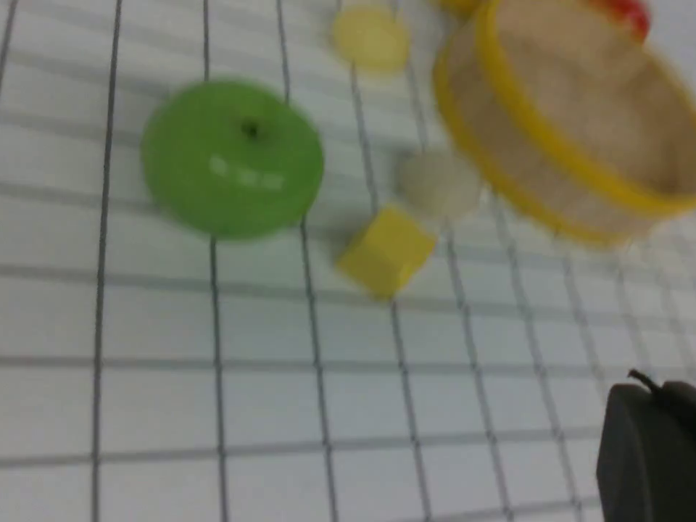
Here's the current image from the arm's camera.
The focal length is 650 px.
- Locate the basket and estimate the distance from the camera (centimetres). If it isn't there, say "unknown".
- 544,131, 39.0 centimeters
